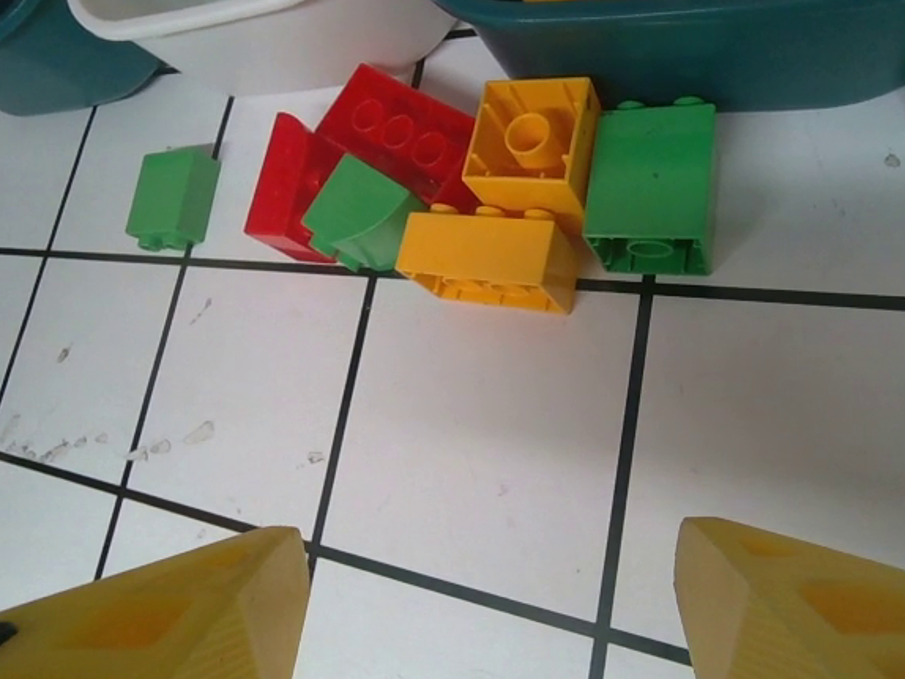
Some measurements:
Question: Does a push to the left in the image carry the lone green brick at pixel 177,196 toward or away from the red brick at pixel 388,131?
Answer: away from

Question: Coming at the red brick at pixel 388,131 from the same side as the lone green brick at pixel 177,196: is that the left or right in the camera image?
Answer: left

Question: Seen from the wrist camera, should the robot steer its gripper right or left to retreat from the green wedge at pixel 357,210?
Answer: right

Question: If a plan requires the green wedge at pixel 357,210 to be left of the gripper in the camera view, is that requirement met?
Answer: yes

